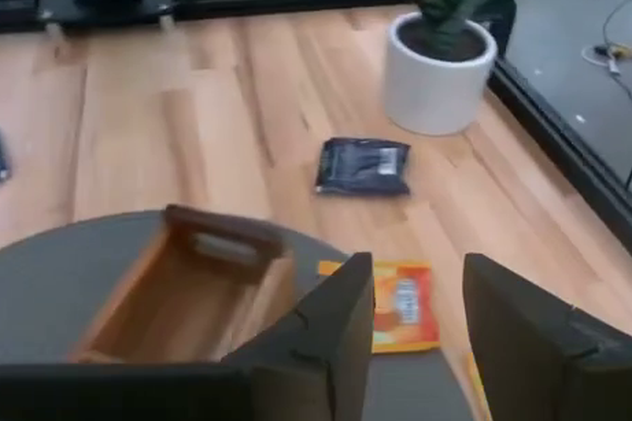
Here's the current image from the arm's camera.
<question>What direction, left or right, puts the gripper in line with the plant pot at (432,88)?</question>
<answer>right</answer>
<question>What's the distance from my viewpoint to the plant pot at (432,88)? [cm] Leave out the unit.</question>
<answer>37.5</answer>
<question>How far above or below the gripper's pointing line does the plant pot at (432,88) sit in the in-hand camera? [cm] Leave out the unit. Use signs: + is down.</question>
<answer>-0.9</answer>
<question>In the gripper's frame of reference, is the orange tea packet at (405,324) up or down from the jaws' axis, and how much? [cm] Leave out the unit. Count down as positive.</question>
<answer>11.5</answer>
